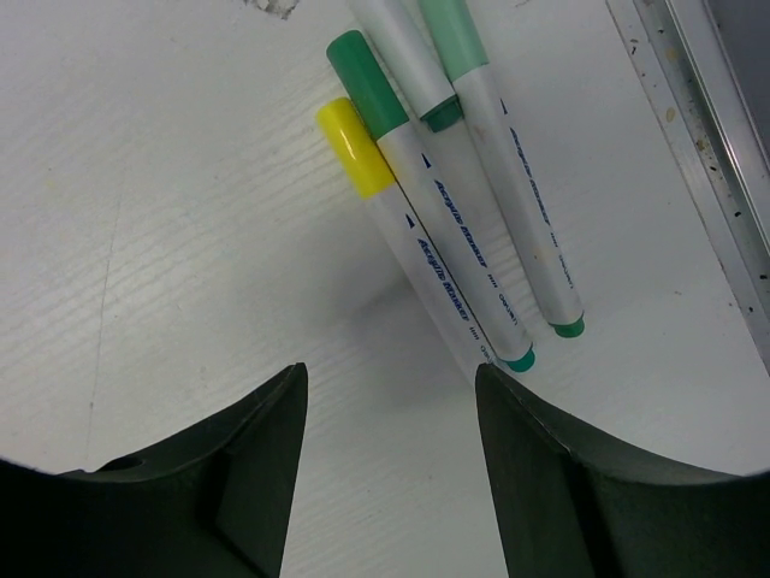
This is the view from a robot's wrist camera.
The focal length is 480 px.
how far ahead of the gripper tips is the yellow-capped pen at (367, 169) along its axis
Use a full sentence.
The yellow-capped pen at (367, 169) lies ahead of the gripper tips, along the gripper axis, by 4.3cm.
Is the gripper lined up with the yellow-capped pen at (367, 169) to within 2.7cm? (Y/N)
N.
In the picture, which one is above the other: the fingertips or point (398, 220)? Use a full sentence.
Point (398, 220) appears above the fingertips in the picture.
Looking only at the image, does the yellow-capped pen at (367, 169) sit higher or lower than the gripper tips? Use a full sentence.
In the image, the yellow-capped pen at (367, 169) appears higher than the gripper tips.
